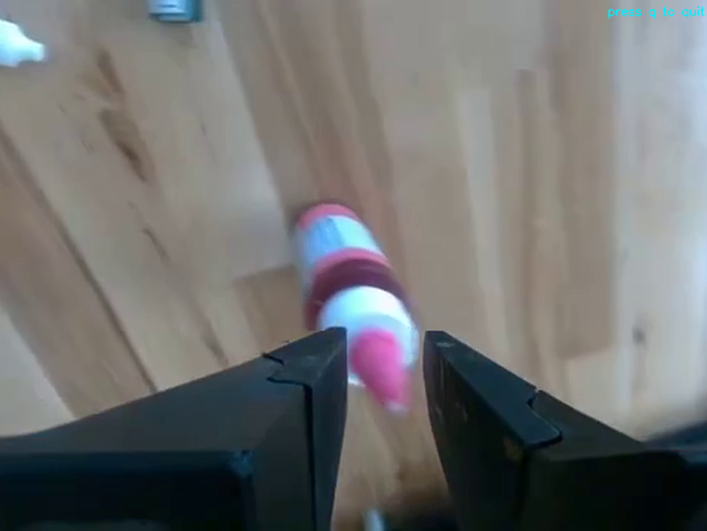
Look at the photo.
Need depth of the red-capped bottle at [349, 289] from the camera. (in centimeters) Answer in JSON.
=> {"value_cm": 14.3}
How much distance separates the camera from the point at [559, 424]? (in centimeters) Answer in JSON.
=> {"value_cm": 6.4}
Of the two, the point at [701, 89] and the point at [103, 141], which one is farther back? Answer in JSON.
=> {"value": "point at [701, 89]"}
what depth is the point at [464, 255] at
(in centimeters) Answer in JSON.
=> {"value_cm": 24.1}
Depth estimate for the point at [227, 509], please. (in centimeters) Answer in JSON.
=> {"value_cm": 3.7}
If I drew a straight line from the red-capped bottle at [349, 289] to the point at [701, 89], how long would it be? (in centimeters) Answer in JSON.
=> {"value_cm": 20.8}
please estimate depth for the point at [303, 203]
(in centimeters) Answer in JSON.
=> {"value_cm": 21.5}
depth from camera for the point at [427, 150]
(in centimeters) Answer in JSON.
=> {"value_cm": 21.6}
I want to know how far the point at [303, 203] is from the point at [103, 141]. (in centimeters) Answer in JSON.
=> {"value_cm": 8.4}
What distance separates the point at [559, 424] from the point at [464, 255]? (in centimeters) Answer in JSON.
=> {"value_cm": 18.1}
